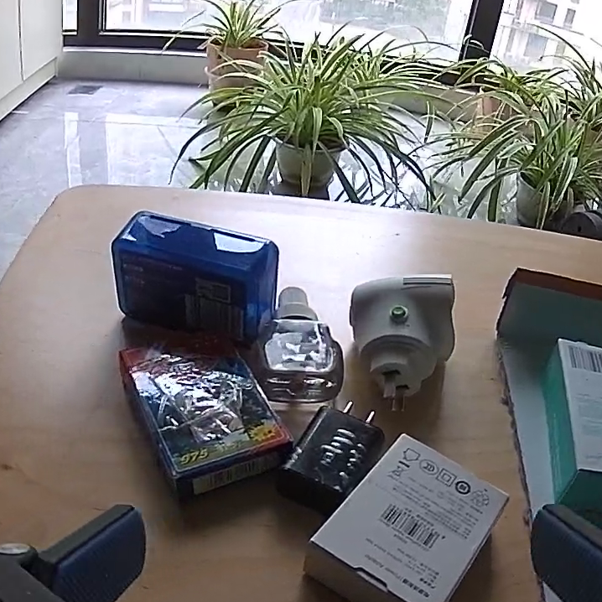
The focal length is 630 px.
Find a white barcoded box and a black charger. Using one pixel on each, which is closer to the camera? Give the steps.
White barcoded box: pixel (406, 535), depth ≈ 24.0 cm
Black charger: pixel (331, 458), depth ≈ 27.0 cm
Depths: 24.0 < 27.0
Closer: white barcoded box
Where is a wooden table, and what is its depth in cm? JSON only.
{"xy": [7, 451], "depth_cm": 26.6}
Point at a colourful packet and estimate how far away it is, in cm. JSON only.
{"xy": [199, 422], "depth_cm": 27.7}
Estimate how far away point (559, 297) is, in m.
0.364
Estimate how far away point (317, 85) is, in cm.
108.2
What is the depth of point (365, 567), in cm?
22.8
